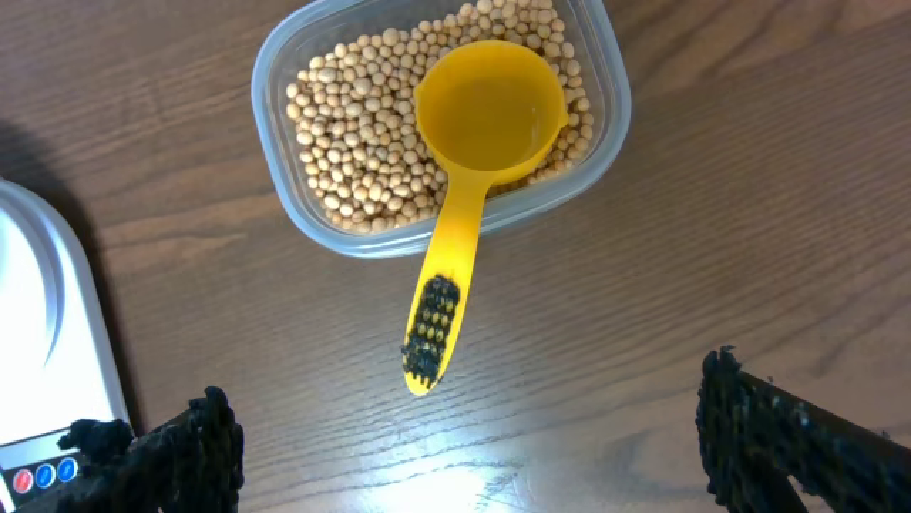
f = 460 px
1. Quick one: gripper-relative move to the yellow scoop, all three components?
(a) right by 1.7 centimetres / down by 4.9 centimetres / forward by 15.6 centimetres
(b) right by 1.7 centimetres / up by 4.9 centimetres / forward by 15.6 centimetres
(b)
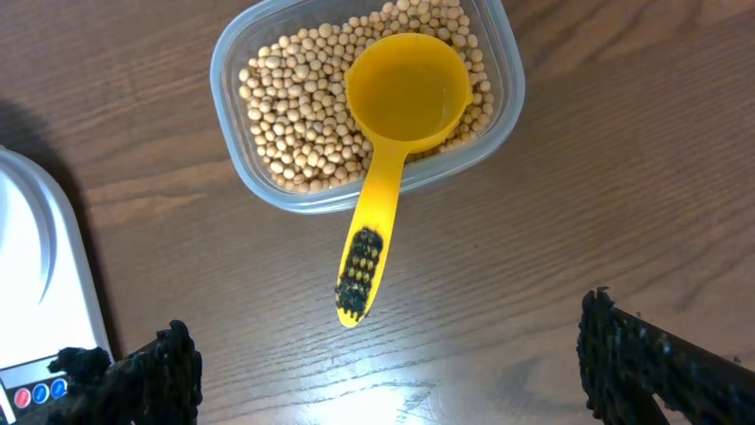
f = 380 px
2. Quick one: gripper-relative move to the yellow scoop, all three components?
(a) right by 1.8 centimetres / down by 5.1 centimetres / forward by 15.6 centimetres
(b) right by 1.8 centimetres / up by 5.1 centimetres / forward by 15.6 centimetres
(b)
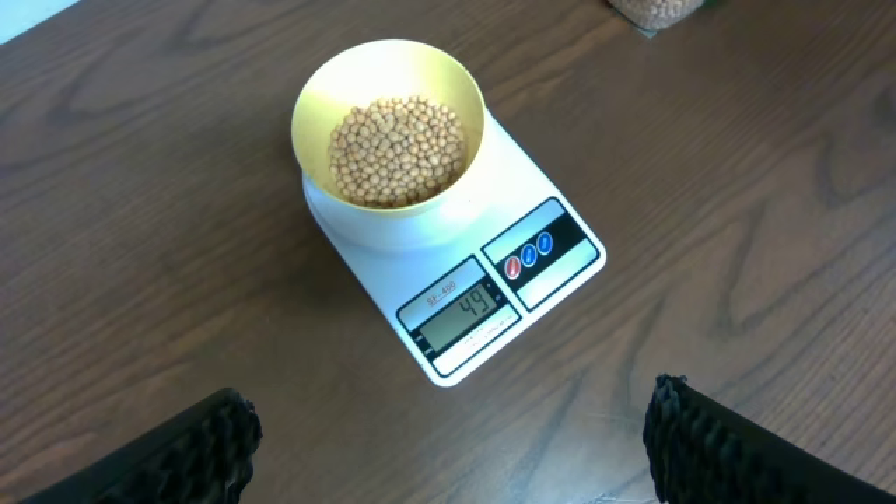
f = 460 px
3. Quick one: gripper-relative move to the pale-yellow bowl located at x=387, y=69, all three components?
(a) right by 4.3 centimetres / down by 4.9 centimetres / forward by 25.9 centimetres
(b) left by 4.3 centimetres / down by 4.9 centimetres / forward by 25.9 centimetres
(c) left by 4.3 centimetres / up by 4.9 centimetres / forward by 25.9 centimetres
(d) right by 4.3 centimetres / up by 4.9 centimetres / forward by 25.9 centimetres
(c)
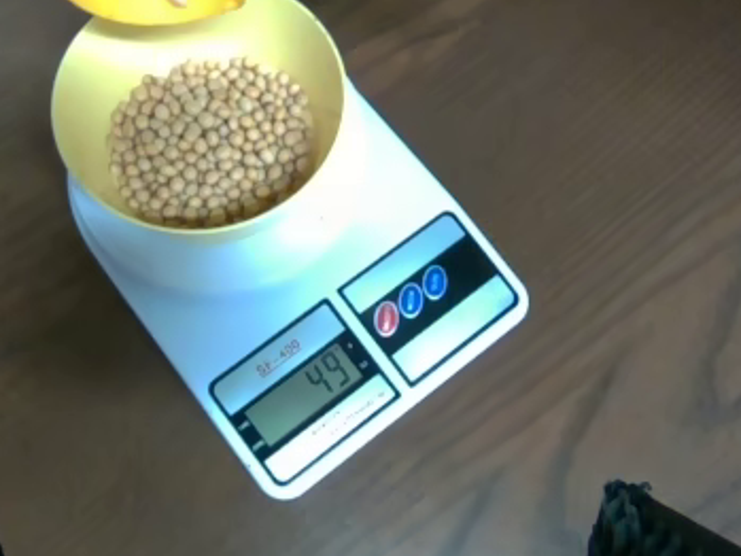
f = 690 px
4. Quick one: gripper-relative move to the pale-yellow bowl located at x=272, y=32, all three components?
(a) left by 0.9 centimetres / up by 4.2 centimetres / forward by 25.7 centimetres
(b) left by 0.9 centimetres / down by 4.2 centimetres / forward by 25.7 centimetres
(a)
